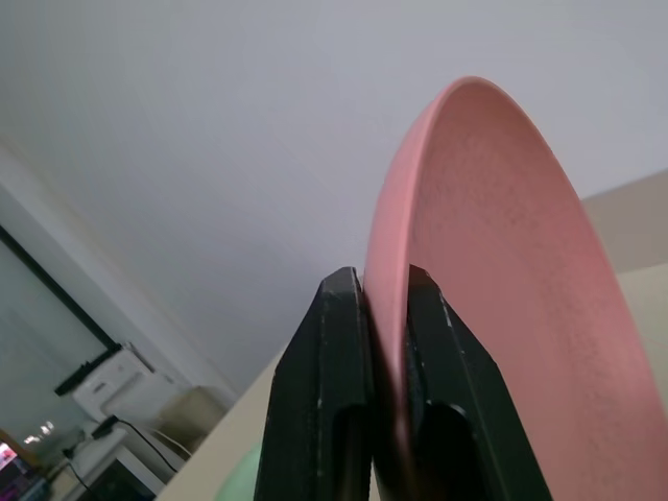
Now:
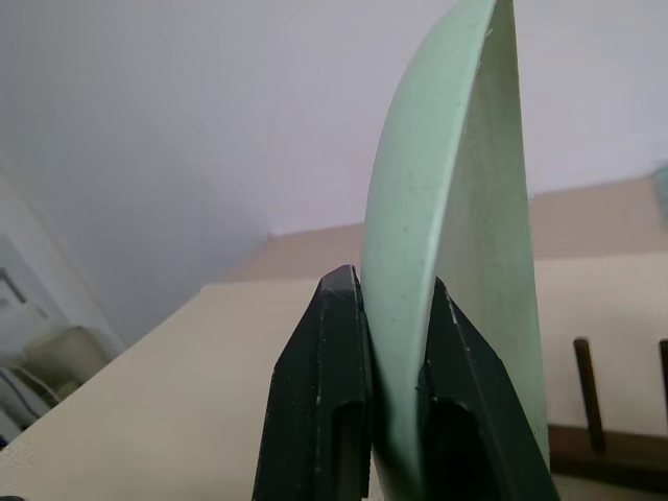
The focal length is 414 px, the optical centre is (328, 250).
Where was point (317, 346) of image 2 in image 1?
on the gripper
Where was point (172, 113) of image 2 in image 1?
[233, 195]
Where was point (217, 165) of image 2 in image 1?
[279, 231]
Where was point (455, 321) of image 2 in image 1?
on the gripper
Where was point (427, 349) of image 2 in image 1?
on the gripper
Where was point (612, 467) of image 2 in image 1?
out of view
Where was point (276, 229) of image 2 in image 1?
hidden
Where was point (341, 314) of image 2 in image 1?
on the gripper
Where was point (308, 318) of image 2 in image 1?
on the gripper
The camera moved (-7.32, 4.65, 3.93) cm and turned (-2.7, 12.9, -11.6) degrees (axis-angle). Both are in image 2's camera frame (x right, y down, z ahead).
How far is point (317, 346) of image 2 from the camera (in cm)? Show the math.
Same point in image 1: it moves with the camera, so can't triangulate
Depth ≈ 6.4 cm
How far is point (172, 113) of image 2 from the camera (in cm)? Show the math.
Same point in image 1: (233, 195)
Lens distortion: small
Corrected for the turn = (233, 195) rotated by (2.7, -12.9, 11.6) degrees = (144, 140)
Disparity in x = 144 − 172 = -28 px
Pixels from centre = 144 − 328 = -184 px
Depth = (focal length × move right − pixels from centre × move ahead) ÷ disparity = (414 × (-7.32) − (-184) × 3.93) ÷ (-28) = (-3030.48 − (-723.12)) ÷ (-28) = -2307.36 ÷ (-28) = 82.4 cm
